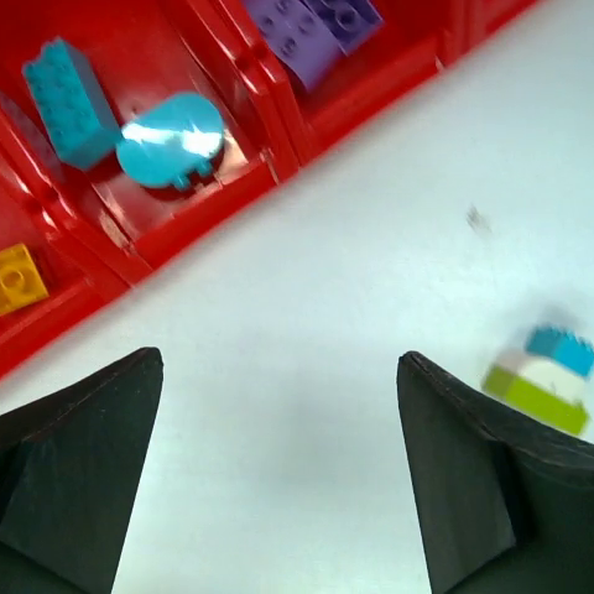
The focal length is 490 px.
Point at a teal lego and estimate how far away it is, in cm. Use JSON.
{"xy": [82, 126], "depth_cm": 25.1}
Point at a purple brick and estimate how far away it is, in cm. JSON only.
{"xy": [354, 21], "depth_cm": 28.8}
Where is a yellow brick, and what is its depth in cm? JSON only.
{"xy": [10, 279], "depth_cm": 27.7}
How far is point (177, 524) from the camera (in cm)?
33.0
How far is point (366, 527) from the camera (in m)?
0.348
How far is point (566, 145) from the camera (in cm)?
33.7
